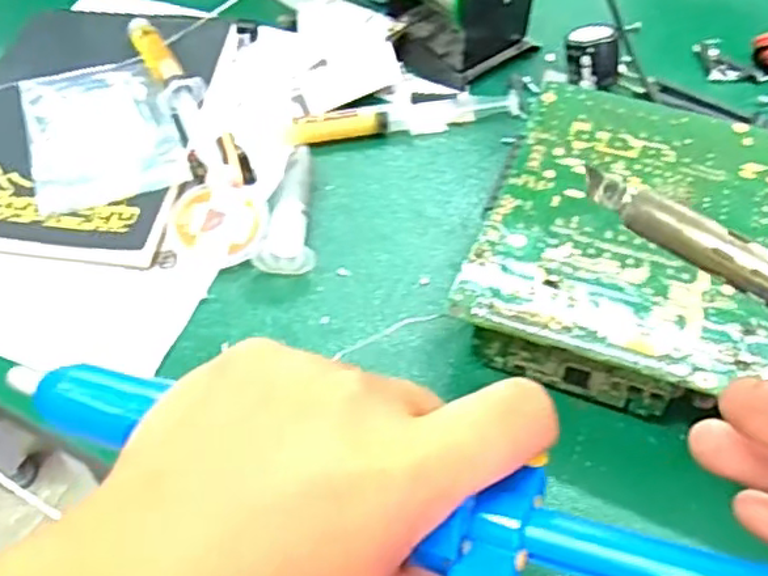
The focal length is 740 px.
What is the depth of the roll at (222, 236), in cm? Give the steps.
Endpoints: (170, 221), (266, 221)
Real size ≈ 5.1 cm
Size in pixels = 266 - 170 = 96 px
Depth = focal length · real size / size in pixels = 740 · 5.1 / 96 = 39.3 cm
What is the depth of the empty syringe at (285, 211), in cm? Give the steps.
Endpoints: (309, 148), (264, 272)
Real size ≈ 7.2 cm
Size in pixels = √((309 - 264)² + (272 - 148)²) = 132 px
Depth = focal length · real size / size in pixels = 740 · 7.2 / 132 = 40.4 cm
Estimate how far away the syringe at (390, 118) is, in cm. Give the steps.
Endpoints: (289, 133), (521, 105)
Real size ≈ 14.5 cm
Size in pixels = √((521 - 289)² + (133 - 105)²) = 234 px
Depth = focal length · real size / size in pixels = 740 · 14.5 / 234 = 45.9 cm
